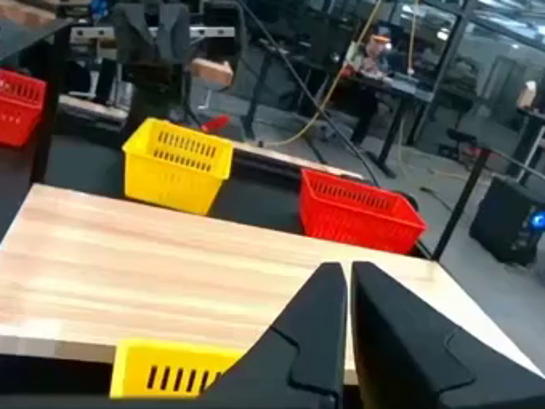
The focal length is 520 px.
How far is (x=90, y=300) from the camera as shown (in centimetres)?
32.2

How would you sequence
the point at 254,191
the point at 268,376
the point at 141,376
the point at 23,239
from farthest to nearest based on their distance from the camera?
the point at 254,191
the point at 23,239
the point at 141,376
the point at 268,376

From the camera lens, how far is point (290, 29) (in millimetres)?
4596

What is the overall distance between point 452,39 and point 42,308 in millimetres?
5028

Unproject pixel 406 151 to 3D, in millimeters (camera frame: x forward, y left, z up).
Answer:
(5378, -1408, 555)

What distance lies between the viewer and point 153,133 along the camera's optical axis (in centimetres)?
68.3

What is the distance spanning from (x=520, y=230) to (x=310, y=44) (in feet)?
7.823

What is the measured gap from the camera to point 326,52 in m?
4.631

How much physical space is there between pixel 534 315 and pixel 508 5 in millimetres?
3096

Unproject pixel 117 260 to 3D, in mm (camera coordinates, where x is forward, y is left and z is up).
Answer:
(373, 108, -39)

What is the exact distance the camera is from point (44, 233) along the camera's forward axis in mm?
376

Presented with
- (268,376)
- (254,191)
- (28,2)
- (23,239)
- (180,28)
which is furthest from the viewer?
(28,2)

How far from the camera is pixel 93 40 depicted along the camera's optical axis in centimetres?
55.7

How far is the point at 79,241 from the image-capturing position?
380 mm

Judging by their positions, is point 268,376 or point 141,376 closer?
point 268,376

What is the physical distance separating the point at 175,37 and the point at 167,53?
0.070 feet

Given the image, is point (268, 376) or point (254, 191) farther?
point (254, 191)

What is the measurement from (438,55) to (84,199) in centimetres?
482.2

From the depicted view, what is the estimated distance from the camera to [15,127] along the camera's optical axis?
61.4 centimetres

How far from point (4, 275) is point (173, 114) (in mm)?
453

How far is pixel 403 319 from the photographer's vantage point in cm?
7.6

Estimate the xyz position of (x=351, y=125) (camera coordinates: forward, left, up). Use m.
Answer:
(5.076, -0.786, 0.772)

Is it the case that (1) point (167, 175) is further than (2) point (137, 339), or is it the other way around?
(1) point (167, 175)
